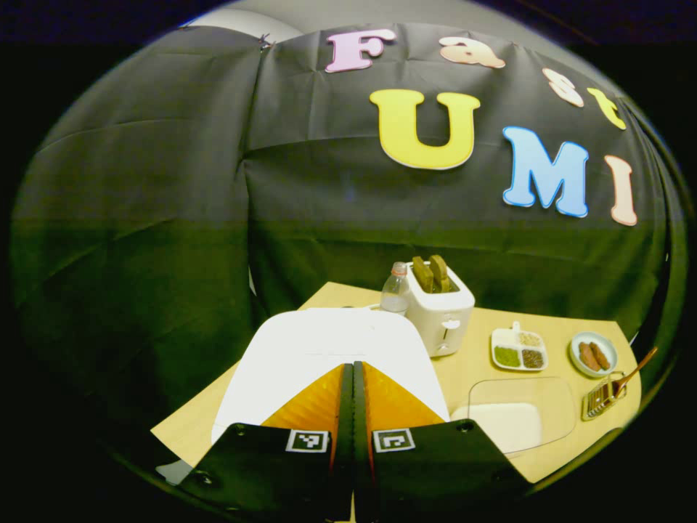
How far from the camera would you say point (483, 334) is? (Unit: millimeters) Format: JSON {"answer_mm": 529}
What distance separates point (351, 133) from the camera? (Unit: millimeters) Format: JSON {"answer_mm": 665}
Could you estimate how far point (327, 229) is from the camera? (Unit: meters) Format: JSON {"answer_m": 0.801}
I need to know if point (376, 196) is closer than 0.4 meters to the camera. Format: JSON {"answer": false}
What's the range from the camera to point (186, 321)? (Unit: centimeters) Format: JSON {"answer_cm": 67.6}
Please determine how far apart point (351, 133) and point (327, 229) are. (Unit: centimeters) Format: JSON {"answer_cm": 39.3}
